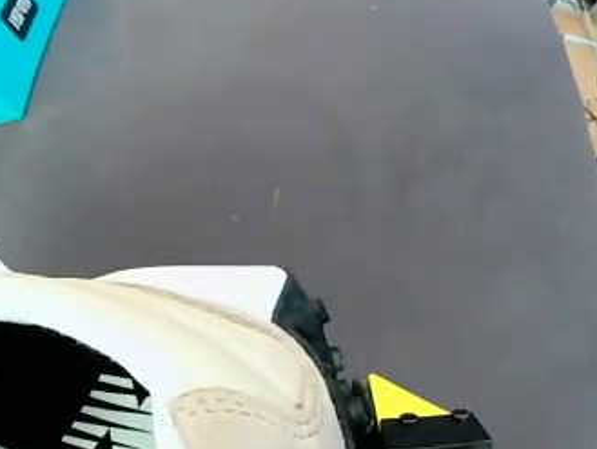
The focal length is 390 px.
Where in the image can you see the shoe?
(213,406)

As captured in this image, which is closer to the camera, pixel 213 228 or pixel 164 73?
pixel 213 228

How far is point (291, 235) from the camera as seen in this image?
317 mm

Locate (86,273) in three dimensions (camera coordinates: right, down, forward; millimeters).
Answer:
(-194, 43, 310)

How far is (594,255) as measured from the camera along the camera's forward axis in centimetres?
31.2

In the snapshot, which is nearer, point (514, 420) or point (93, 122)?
point (514, 420)

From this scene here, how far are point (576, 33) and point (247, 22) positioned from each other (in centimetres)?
176.2

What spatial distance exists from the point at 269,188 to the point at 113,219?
14.5 cm

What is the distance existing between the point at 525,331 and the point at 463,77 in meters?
0.26

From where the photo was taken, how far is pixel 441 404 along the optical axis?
0.29 meters

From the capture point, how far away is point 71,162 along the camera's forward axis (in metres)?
0.33

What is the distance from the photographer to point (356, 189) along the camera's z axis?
0.32 meters

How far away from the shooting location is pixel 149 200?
322 millimetres

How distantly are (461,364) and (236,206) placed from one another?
0.777 ft

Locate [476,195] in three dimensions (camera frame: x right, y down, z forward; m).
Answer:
(0.162, -0.027, 0.324)

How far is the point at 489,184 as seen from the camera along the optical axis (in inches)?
12.84

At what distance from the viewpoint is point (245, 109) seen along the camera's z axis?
33.9 centimetres
